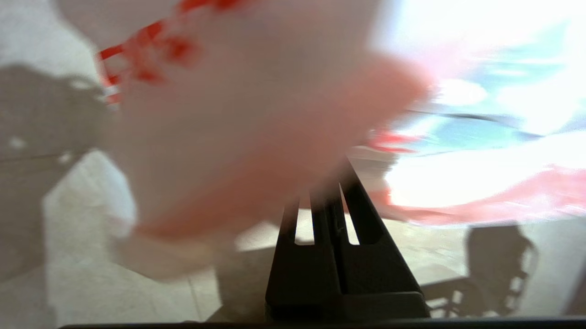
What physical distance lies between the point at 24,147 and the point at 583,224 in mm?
910

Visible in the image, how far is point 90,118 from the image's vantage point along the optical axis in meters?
0.35

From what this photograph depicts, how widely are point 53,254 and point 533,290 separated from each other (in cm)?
88.6

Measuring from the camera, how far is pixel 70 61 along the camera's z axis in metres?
0.32

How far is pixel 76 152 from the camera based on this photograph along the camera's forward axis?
36.5 centimetres

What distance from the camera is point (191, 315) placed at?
50.3 cm

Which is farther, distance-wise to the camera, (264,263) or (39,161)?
(264,263)

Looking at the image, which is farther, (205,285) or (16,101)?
(205,285)

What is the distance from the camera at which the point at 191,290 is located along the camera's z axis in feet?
1.58

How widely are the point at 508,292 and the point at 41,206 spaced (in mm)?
838

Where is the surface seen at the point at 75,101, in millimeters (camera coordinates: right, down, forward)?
(-248, -78, 341)

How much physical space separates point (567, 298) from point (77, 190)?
0.96 m

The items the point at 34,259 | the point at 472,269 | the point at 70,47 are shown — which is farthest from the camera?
the point at 472,269

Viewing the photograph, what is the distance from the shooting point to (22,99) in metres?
0.33

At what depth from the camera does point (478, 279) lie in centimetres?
58.4

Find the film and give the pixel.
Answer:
[256, 137]

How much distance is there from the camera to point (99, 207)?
39.9cm

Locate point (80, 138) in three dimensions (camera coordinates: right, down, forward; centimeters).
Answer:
(-25.4, -3.8, 35.9)
